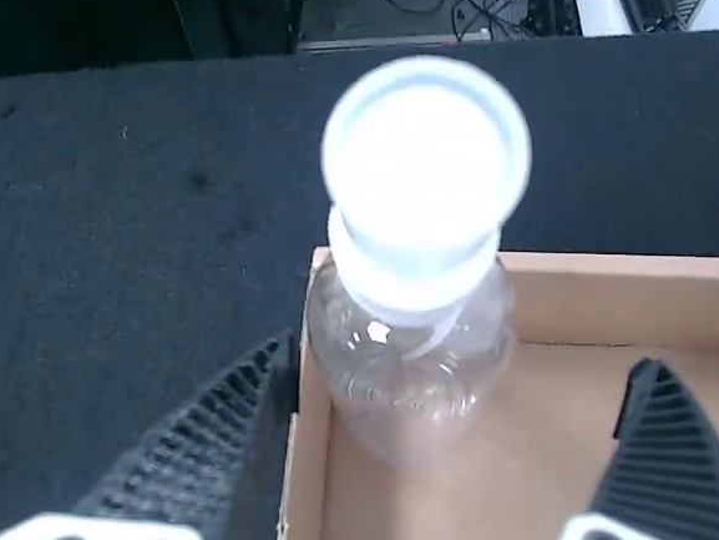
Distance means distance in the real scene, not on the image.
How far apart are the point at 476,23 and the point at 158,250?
1141mm

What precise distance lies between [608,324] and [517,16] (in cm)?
116.4

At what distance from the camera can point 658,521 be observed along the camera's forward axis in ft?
0.265

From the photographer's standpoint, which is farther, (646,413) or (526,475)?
(526,475)

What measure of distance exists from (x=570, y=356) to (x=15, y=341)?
20.9 centimetres

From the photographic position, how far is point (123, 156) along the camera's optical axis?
254mm

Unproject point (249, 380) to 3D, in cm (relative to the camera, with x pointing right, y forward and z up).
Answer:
(-2.2, 11.1, -2.2)

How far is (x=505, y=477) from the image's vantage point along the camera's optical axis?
0.598ft

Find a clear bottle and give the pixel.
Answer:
[413, 357]

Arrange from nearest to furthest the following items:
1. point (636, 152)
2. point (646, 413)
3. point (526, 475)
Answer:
1. point (646, 413)
2. point (526, 475)
3. point (636, 152)

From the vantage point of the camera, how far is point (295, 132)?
251 millimetres

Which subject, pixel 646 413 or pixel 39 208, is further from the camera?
pixel 39 208

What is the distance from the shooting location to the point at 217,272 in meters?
0.225

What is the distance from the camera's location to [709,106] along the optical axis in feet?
0.778

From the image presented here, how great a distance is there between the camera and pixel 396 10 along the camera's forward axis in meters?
1.245

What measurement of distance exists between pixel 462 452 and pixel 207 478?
116mm

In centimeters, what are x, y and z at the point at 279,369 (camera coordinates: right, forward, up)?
(-1.7, 11.7, -2.1)

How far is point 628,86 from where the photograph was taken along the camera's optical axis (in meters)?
0.246

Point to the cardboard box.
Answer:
(618,294)
